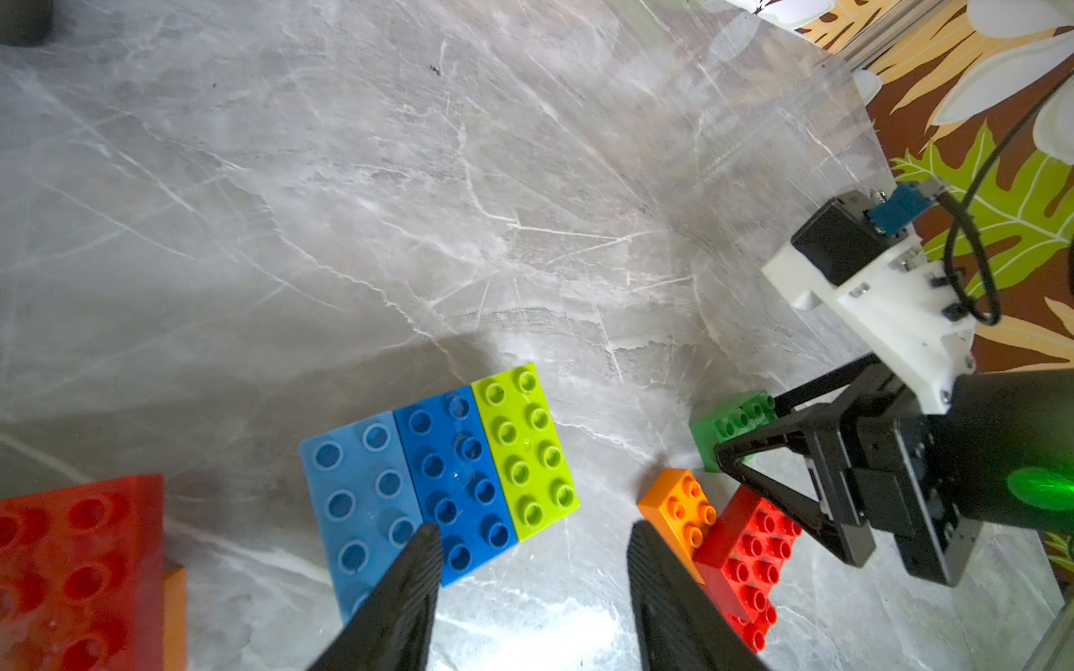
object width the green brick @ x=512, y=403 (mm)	30
